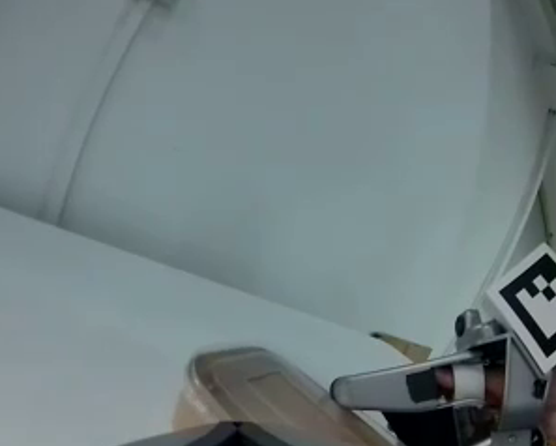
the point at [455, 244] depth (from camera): 116.5 cm
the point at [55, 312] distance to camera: 24.3 cm
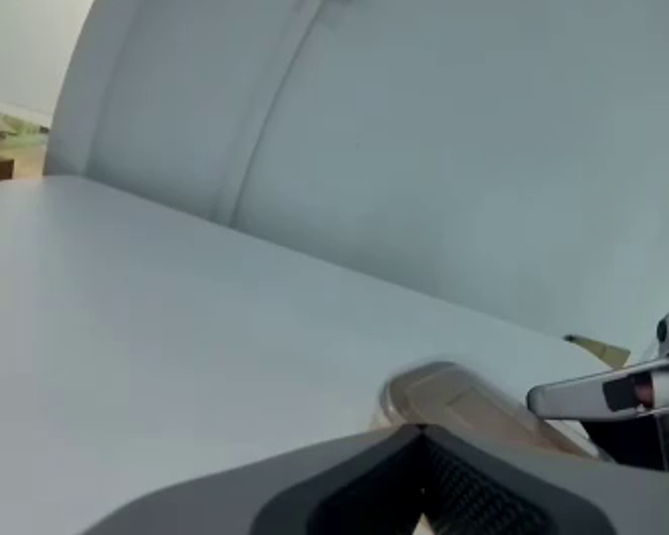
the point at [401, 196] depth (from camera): 60.0 cm
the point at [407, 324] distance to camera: 45.4 cm
